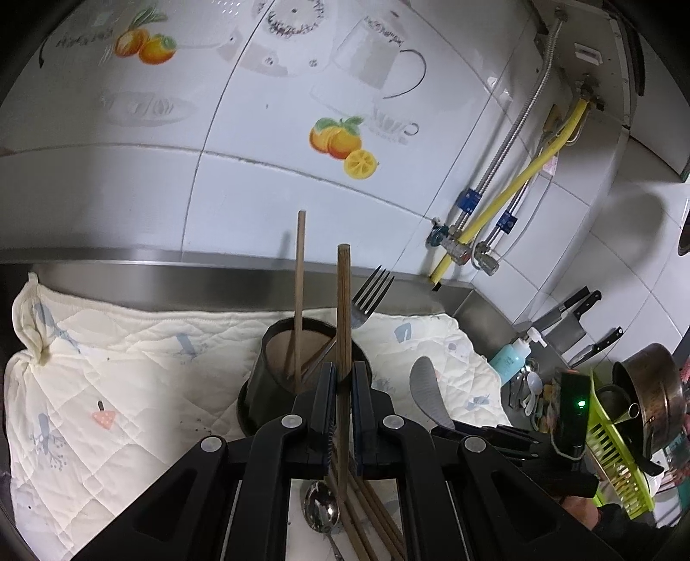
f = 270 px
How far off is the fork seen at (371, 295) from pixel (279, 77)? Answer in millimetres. 239 millimeters
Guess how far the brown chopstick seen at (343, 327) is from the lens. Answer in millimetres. 135 millimeters
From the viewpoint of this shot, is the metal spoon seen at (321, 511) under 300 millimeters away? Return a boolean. true
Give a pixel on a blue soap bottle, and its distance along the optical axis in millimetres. (512, 355), 505 millimeters
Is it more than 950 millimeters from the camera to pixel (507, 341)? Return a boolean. false
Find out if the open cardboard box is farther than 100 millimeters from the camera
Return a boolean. not visible
